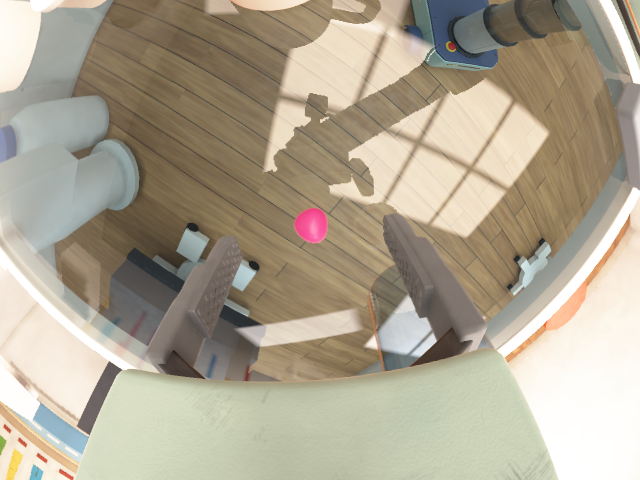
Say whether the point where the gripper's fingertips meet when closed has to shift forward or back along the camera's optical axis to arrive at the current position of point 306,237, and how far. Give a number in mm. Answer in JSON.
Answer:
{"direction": "forward", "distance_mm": 18}

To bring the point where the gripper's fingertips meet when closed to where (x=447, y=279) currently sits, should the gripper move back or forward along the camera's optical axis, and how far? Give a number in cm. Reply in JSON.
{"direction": "back", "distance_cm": 5.8}

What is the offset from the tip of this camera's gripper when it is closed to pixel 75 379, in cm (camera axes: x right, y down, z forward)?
(-213.4, 122.2, 102.7)

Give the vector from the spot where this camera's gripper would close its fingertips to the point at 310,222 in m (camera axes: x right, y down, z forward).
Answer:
(0.000, -0.009, 0.015)

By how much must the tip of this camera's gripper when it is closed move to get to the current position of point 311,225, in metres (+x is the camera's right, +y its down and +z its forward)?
(0.001, -0.007, 0.015)

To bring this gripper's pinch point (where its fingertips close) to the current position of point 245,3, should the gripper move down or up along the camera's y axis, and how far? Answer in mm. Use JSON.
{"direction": "up", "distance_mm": 128}

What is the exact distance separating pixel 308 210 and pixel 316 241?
0.020 meters

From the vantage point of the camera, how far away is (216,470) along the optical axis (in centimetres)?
2.4

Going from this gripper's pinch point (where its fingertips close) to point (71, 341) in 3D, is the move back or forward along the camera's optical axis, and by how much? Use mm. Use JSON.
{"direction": "forward", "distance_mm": 1218}

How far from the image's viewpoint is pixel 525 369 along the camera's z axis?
2.055 m

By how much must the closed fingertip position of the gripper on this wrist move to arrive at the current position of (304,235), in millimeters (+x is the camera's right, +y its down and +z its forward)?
(-4, -1, 18)

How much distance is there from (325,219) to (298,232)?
0.019 metres

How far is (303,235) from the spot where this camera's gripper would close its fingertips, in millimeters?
19

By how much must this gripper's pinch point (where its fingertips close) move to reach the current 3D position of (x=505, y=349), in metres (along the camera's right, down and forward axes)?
(0.275, 0.161, 0.132)

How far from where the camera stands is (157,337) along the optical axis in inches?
2.70

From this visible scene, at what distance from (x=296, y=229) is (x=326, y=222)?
0.063ft

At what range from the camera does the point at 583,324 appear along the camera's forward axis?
5.346ft

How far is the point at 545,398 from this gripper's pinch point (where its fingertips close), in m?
3.505

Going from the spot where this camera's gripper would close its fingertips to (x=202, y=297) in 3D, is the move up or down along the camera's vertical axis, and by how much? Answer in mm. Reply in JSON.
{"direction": "down", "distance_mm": 24}

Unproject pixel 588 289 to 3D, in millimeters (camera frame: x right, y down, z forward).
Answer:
(3324, 613, 1737)
